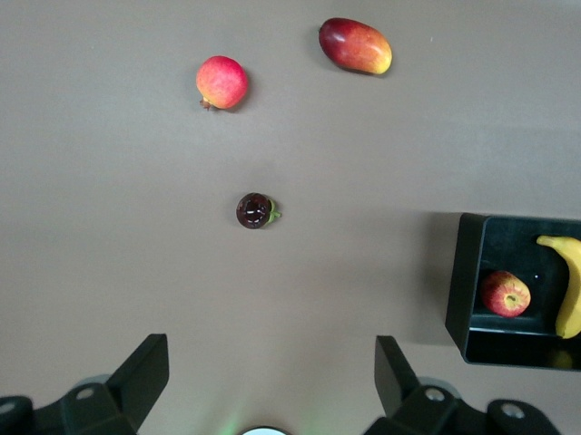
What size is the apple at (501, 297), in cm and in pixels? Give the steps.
Actual size ~ 7.0 cm
Opposite edges: (491, 311), (518, 278)
Size in the image = sqrt((518 - 491)**2 + (311 - 278)**2) = 43 px
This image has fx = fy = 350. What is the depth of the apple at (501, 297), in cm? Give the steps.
Depth = focal length * actual size / size in the image = 350 * 7.0 / 43 = 57.0 cm
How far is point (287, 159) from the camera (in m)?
0.614
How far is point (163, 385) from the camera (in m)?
0.146
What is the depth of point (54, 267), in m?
0.663
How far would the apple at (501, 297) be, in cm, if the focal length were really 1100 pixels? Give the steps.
Depth = focal length * actual size / size in the image = 1100 * 7.0 / 43 = 179.1 cm
